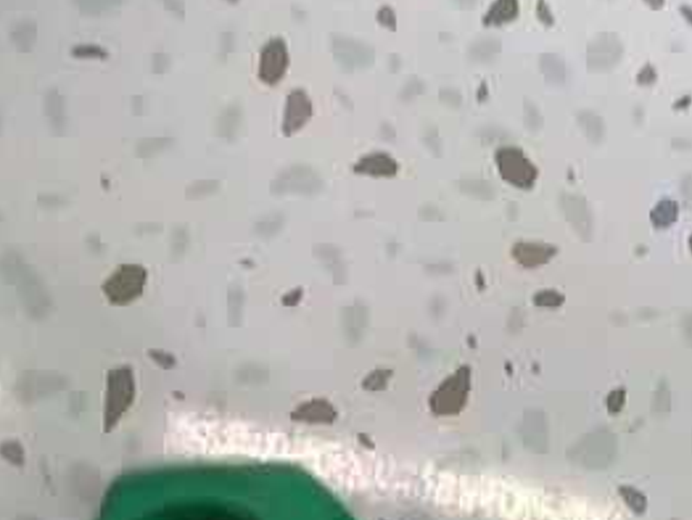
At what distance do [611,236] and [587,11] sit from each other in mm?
102

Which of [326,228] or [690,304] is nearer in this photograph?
[326,228]

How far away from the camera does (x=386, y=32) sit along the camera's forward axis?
1.500ft

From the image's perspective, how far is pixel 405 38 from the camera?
45.9 centimetres

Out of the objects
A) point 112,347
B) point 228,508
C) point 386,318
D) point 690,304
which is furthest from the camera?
point 690,304

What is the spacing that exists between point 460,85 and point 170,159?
0.130 metres

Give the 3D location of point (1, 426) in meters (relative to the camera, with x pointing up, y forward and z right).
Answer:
(-0.064, 0.387, -0.133)

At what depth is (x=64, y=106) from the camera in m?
0.420

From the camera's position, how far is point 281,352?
1.367 feet

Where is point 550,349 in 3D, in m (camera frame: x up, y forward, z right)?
(-0.039, 0.442, 0.087)

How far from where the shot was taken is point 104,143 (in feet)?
1.378

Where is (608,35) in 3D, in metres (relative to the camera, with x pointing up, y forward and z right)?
(0.099, 0.481, 0.117)

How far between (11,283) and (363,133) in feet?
0.516

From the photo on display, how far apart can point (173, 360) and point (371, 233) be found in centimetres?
9.8

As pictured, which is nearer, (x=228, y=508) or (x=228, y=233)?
(x=228, y=508)

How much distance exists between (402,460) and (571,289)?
106 millimetres

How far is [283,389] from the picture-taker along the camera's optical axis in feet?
1.358

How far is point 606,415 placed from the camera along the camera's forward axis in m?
0.441

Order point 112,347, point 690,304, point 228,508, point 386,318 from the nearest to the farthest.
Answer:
point 228,508 → point 112,347 → point 386,318 → point 690,304

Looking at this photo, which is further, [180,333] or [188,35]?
[188,35]

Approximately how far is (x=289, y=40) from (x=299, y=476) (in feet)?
0.598

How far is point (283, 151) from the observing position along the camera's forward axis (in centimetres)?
43.6

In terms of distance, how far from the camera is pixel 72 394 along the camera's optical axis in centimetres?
39.5
